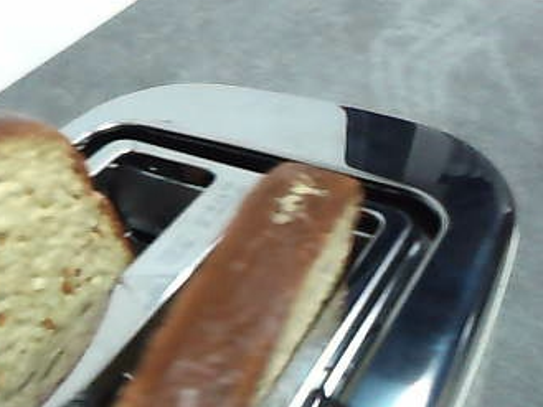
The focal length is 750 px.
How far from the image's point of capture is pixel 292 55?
71.4cm

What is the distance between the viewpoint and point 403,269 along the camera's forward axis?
0.191m

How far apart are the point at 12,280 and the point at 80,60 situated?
596 mm

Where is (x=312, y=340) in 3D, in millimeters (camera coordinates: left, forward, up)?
(-9, 171, -31)

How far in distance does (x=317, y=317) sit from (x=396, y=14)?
0.636 metres

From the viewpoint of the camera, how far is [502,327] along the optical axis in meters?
0.422

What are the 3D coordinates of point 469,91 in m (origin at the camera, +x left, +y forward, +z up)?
(-0.158, 0.633, 0.089)

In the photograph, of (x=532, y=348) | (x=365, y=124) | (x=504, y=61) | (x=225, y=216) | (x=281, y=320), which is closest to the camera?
(x=281, y=320)

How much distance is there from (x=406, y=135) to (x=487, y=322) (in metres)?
0.074

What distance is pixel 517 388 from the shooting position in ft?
1.269

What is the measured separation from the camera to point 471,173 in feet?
0.738

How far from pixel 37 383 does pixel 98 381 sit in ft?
0.050

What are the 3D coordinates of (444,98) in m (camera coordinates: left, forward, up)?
(-0.138, 0.628, 0.084)

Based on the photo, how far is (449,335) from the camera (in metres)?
0.176

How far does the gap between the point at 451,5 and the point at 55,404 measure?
68.8cm

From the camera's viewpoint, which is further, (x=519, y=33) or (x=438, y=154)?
(x=519, y=33)

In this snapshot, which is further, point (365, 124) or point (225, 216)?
point (365, 124)

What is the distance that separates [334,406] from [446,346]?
60mm

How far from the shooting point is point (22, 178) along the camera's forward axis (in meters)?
0.184

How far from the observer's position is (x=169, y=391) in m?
0.112

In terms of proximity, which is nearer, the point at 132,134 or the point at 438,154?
the point at 438,154

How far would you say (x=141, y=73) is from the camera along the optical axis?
2.324ft

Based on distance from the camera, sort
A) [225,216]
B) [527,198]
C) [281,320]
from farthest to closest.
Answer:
[527,198] → [225,216] → [281,320]
